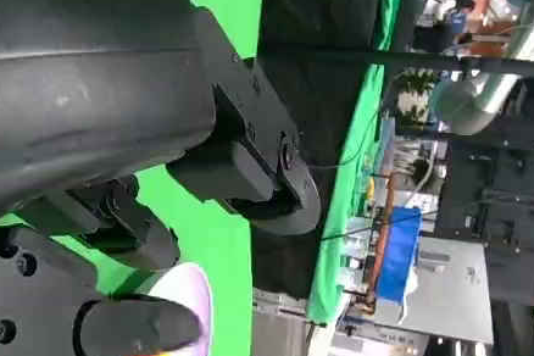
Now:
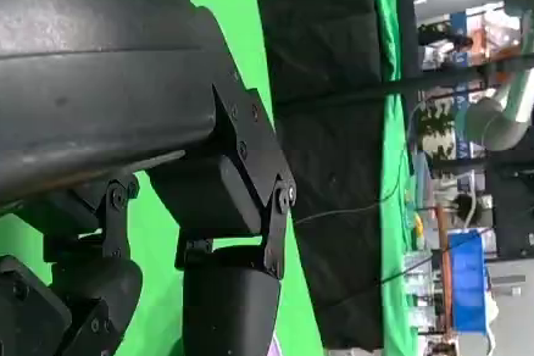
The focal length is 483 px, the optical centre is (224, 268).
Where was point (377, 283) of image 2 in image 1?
[317, 240]
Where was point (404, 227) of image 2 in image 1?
[355, 192]
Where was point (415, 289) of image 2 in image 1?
[350, 252]
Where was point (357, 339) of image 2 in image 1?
[287, 286]
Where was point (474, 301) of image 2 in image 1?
[399, 273]
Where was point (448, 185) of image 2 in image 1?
[410, 148]
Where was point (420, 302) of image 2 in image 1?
[351, 263]
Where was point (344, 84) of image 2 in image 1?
[333, 40]
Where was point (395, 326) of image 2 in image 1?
[324, 281]
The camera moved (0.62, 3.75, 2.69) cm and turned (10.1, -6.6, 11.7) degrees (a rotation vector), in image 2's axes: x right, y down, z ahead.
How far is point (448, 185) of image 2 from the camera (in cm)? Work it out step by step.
Same point in image 1: (410, 148)
Lens distortion: small
With the camera's turn undone = (410, 148) rotated by (-10.1, 6.6, -11.7) degrees = (448, 190)
Disparity in y = 190 − 185 = 5 px, too small to triangulate
Depth ≈ 534.8 cm
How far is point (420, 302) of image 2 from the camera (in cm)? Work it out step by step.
Same point in image 1: (351, 263)
Lens distortion: small
With the camera's turn undone = (351, 263) rotated by (-10.1, 6.6, -11.7) degrees = (419, 317)
Disparity in y = 317 − 302 = 15 px
Pixels from centre = 317 − 268 = 49 px
Depth = (focal length × move down − pixels from centre × move ahead) ÷ disparity = (483 × 3.75 − 49 × 2.69) ÷ 15 = (1811.25 − 131.81) ÷ 15 = 1679.44 ÷ 15 = 112.0 cm
